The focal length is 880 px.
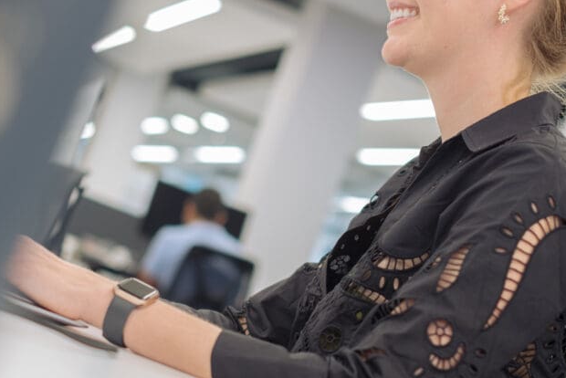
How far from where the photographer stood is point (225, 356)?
0.90 m

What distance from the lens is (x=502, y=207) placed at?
36.3 inches

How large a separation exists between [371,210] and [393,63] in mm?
227

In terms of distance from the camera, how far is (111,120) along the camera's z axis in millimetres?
12408

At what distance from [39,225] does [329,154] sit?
7.37 meters

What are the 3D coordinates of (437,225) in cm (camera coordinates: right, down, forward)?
(18, 4, 103)

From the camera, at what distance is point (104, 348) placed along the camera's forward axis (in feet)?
2.74

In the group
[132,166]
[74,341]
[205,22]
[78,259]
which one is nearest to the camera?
[74,341]

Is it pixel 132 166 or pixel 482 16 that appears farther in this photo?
pixel 132 166

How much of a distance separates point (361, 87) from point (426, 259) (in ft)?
22.1

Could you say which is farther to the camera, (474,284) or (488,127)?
(488,127)

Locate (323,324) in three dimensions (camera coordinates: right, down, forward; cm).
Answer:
(5, 16, 108)

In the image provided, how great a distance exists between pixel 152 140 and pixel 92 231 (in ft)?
35.1

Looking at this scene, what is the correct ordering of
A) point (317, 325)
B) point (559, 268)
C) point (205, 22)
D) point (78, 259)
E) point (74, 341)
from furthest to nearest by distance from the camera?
point (205, 22) → point (78, 259) → point (317, 325) → point (559, 268) → point (74, 341)

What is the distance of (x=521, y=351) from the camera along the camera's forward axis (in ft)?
3.21

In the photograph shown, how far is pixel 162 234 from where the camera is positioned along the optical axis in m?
5.76

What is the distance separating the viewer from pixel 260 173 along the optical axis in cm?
739

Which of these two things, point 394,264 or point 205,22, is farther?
point 205,22

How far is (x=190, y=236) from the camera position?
5.63 metres

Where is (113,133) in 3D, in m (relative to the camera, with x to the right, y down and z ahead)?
(-2.39, -0.78, 12.44)

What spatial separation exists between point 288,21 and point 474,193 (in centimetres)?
684

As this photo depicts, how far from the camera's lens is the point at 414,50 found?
131cm

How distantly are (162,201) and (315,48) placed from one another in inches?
82.2
